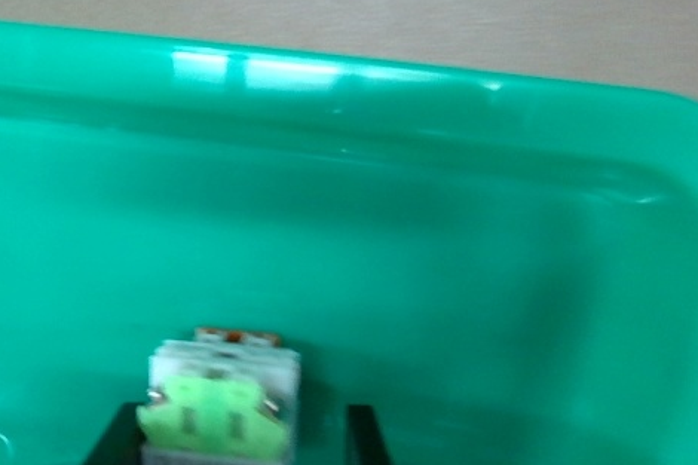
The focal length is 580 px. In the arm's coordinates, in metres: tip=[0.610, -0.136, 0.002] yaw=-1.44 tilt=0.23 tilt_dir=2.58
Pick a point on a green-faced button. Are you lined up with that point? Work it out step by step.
Green-faced button: at (217, 425)
Going straight down, the gripper lands at: (246, 433)
Error right in the image ≈ -0.002 m
Error up in the image ≈ 0.017 m
Image right, in the arm's axes = (cos(yaw), sin(yaw)) = (cos(-1.44), sin(-1.44)) = (0.130, -0.991)
Image up, in the arm's axes = (-sin(yaw), cos(yaw)) = (0.991, 0.130)
Move = error right × image right + error up × image up = -0.002 × (0.130, -0.991) + 0.017 × (0.991, 0.130) = (0.017, 0.004) m
Goal = tip + move = (0.610, -0.136) + (0.017, 0.004) = (0.627, -0.132) m
Length of the move = √(0.017² + 0.004²) = 0.017 m
Lined up (within 0.02 m)? 0.017 < 0.02, so yes
